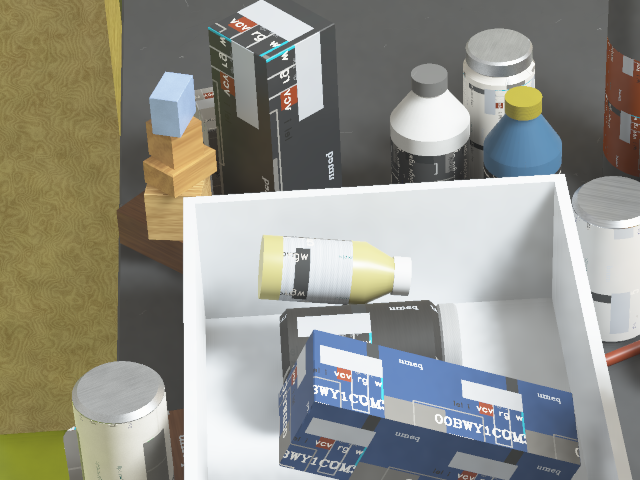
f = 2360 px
From the camera, how far is the block located at 172,104 (meters)? Return JSON. -> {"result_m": 1.87}
Along the viewing direction, how far away is the box located at 418,418 (meters)? Return JSON. -> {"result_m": 1.61}
Tell me the distance from the viewpoint to the bottle located at 429,131. In meters, please. Return JSON. -> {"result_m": 1.93}
checking depth order, the spot at 30,213 or the spot at 482,458 nearer the camera? Return JSON. -> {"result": "spot at 482,458"}
So how far away from us is the spot at 399,429 in this picture (meters)? Return JSON. -> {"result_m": 1.61}
Range to the spot at 123,3 (meters)? Return JSON. -> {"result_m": 2.31}
Quick one: depth of the spot at 337,46 (meters)? Return JSON. -> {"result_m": 2.23}
What distance is the spot at 478,157 from the camera at (meters)? Return JSON. -> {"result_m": 1.99}
